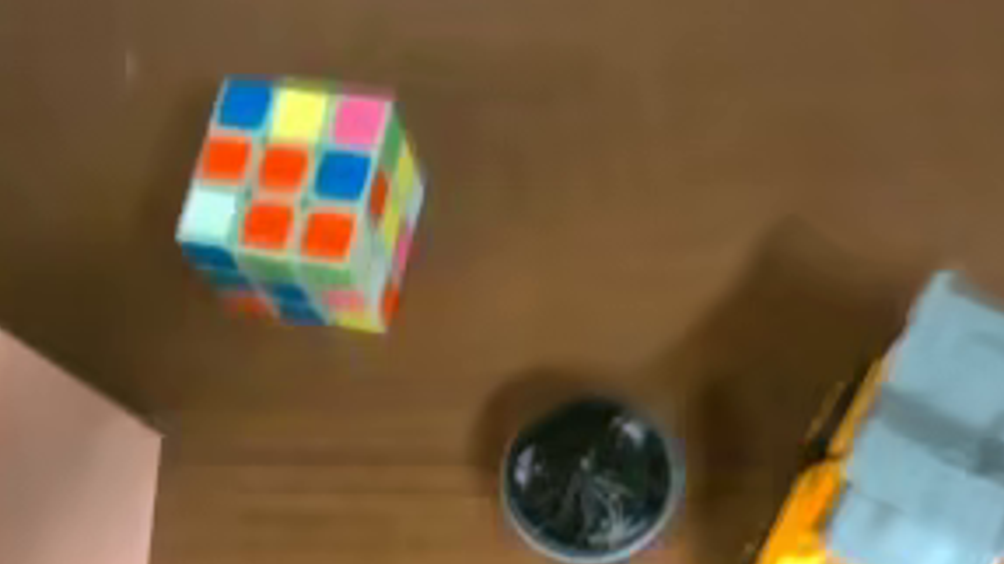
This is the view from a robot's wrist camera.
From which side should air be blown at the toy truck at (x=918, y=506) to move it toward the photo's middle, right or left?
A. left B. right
B
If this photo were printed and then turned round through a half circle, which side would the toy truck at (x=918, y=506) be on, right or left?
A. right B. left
B
